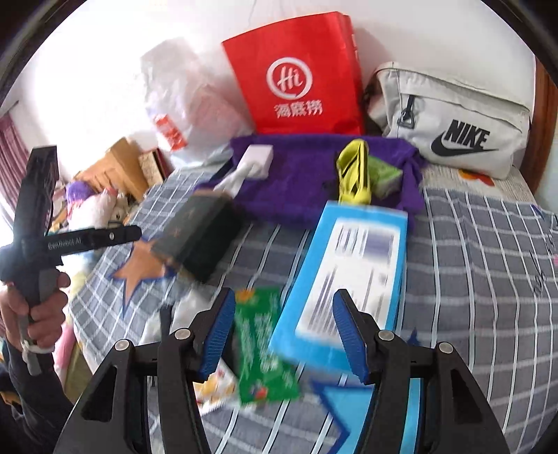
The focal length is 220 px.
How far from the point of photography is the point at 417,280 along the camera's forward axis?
197 millimetres

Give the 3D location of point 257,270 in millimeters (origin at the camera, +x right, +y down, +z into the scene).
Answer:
(-32, 40, 261)

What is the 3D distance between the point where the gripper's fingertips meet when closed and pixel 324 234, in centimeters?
8.8

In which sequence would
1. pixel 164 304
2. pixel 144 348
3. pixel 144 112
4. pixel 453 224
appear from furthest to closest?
pixel 144 112 > pixel 164 304 > pixel 453 224 > pixel 144 348

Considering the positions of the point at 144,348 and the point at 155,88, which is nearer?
the point at 144,348

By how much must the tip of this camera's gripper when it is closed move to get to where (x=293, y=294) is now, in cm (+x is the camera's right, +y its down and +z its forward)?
(0.7, 1.0, 4.1)

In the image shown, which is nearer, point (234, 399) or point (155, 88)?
point (234, 399)

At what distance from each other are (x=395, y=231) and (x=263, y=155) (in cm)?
28.4

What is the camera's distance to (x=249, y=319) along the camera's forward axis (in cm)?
20.6

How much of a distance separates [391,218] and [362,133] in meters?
0.254

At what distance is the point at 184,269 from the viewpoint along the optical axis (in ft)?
0.763

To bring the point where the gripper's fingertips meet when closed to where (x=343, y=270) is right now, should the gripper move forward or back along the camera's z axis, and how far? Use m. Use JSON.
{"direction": "forward", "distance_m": 0.041}

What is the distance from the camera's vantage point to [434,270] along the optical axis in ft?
0.644

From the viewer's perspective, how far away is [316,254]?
0.187m

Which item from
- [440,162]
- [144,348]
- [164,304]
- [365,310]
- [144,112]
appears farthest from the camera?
[144,112]

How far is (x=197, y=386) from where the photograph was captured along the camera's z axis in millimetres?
163

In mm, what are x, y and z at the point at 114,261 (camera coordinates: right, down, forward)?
(-359, 51, 351)

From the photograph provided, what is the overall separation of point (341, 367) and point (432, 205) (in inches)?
9.88

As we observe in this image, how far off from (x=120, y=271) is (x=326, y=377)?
40.2 centimetres

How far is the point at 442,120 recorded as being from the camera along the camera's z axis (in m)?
0.240

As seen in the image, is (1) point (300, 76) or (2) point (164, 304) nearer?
(2) point (164, 304)

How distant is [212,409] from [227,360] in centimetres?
6.4

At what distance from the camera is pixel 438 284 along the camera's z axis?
18.6cm

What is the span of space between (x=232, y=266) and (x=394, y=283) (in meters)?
0.199

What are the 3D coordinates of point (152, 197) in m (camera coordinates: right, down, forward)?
(-0.333, -0.101, 0.466)

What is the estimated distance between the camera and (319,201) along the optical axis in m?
0.304

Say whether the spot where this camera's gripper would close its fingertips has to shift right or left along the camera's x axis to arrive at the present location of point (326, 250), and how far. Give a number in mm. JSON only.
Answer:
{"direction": "right", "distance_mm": 36}
